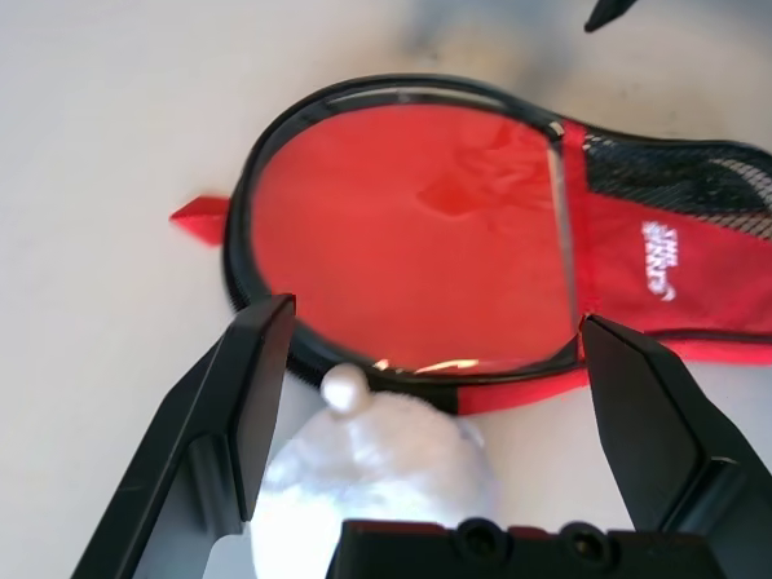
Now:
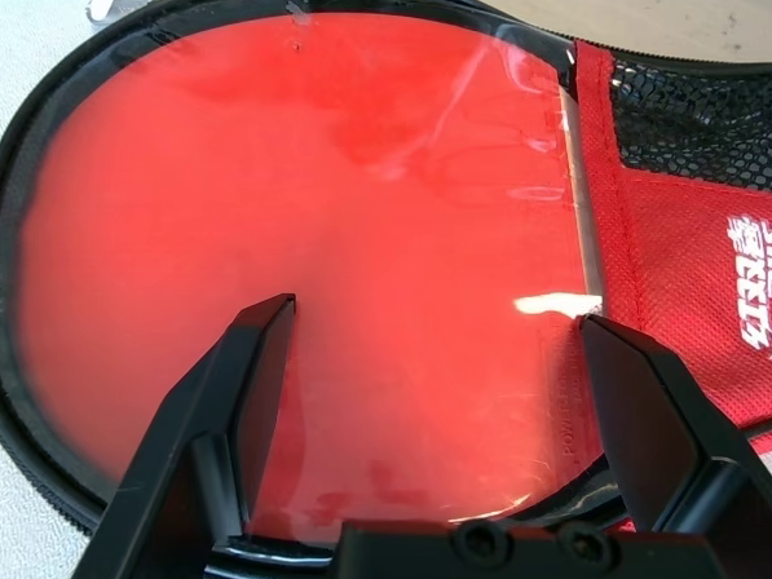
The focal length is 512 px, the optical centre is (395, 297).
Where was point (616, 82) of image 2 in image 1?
[587, 145]
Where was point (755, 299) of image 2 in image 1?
[657, 266]
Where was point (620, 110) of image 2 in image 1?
[589, 161]
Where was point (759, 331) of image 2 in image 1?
[658, 284]
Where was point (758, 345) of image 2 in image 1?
[657, 291]
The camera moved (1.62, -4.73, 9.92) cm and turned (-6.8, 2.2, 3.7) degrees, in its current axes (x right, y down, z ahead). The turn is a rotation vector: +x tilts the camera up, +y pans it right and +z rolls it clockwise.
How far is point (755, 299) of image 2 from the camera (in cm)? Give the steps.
Match in image 1: (657, 266)
Lens distortion: small
Without the rotation = (657, 266) rotated by (6.8, -2.2, -3.7) degrees = (632, 189)
Shift in x = 632 - 755 = -123 px
Pixels from centre = 632 - 395 = 237 px
Depth = (focal length * move right - pixels from centre * move ahead) / shift = (512 * 1.62 - 237 * 9.92) / (-123) = (829.44 - 2351.04) / (-123) = -1521.6 / (-123) = 12.4 cm
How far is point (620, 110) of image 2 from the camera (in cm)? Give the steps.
Match in image 1: (589, 161)
Lens distortion: small
Without the rotation = (589, 161) rotated by (6.8, -2.2, -3.7) degrees = (563, 84)
Shift in x = 563 - 620 = -57 px
Pixels from centre = 563 - 395 = 168 px
Depth = (focal length * move right - pixels from centre * move ahead) / shift = (512 * 1.62 - 168 * 9.92) / (-57) = (829.44 - 1666.56) / (-57) = -837.12 / (-57) = 14.7 cm
